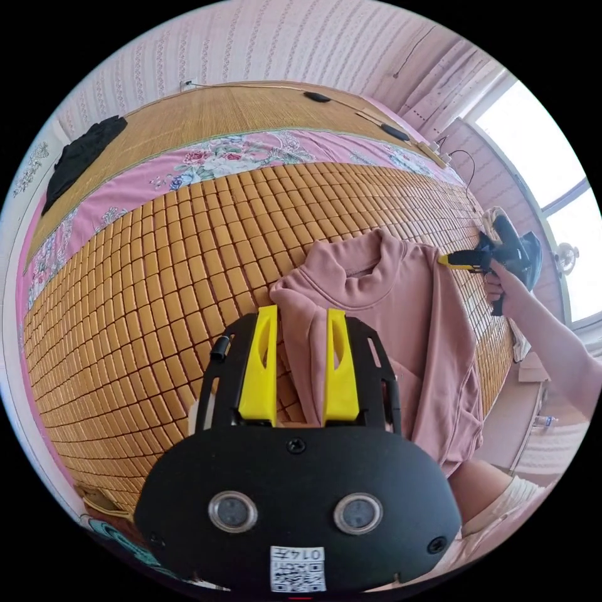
The range from the camera to point x=405, y=274 is 292 mm.
Point x=161, y=330 and point x=405, y=274 are 397 mm apart.
The range from the camera to point x=273, y=221 is 257 mm.
Point x=255, y=164 sits 276 mm from the camera.
Between point x=293, y=289 and point x=273, y=221, the distance is 125 mm.
The camera sees point x=241, y=166 at a depth of 268 mm.
Point x=293, y=289 is at a depth of 219 mm.
